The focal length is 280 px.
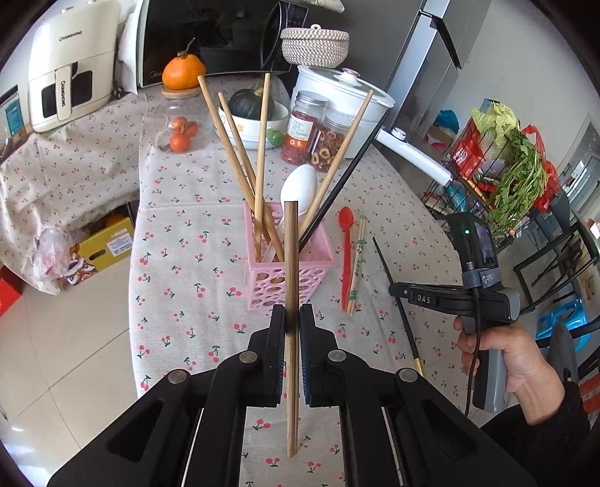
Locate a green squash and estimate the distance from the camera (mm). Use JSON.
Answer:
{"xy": [247, 106], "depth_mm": 383}

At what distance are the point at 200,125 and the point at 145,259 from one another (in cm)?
33.8

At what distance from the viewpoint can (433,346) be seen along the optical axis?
0.910 ft

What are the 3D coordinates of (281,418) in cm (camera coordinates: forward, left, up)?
(19.1, 1.2, -16.9)

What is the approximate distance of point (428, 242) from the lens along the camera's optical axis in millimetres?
416

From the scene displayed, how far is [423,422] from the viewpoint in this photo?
39mm

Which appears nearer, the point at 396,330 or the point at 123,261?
the point at 396,330

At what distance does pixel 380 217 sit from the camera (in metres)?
0.422

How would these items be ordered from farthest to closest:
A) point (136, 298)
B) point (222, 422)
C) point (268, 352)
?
point (136, 298) > point (268, 352) > point (222, 422)

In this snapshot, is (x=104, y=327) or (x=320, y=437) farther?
(x=104, y=327)

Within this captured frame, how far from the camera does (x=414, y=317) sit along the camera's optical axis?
304mm

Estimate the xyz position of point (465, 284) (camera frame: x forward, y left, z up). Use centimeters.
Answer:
(17.5, -16.7, -3.0)

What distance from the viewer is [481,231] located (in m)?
0.177

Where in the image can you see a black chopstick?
(336,190)

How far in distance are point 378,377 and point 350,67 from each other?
0.858 m

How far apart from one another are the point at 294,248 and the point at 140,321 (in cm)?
21.7

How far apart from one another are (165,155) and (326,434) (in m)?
0.514

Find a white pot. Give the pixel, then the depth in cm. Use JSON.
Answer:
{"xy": [337, 94], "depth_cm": 36.3}

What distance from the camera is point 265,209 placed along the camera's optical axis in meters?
0.215

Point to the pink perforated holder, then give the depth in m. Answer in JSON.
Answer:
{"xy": [262, 285], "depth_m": 0.211}

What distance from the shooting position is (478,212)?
0.473m

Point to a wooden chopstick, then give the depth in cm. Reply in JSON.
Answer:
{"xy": [290, 244], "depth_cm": 10.6}

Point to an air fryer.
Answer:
(71,64)
